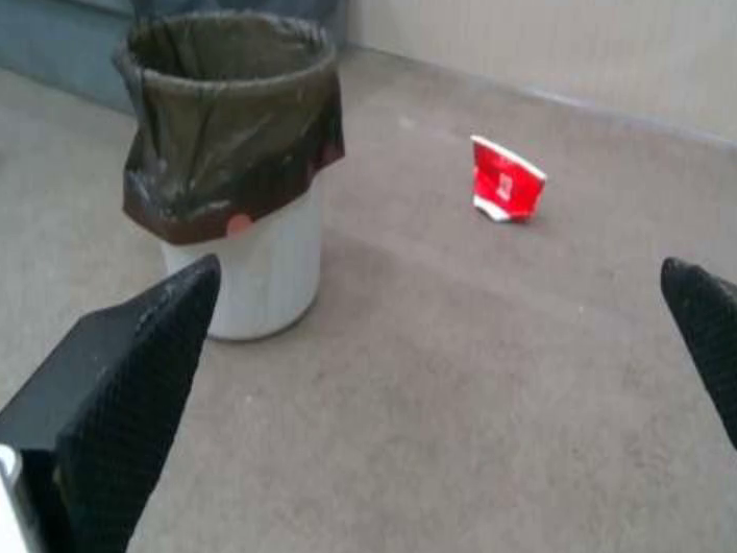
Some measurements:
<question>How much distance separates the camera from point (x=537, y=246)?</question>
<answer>32.5 inches.</answer>
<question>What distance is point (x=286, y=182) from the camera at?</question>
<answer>21.7 inches.</answer>
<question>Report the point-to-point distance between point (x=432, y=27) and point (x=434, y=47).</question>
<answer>1.8 inches.</answer>
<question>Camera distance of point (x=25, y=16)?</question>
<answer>45.6 inches.</answer>
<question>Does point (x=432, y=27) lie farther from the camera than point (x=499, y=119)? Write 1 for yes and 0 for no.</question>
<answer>1</answer>
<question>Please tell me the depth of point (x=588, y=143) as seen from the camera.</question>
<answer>45.8 inches.</answer>
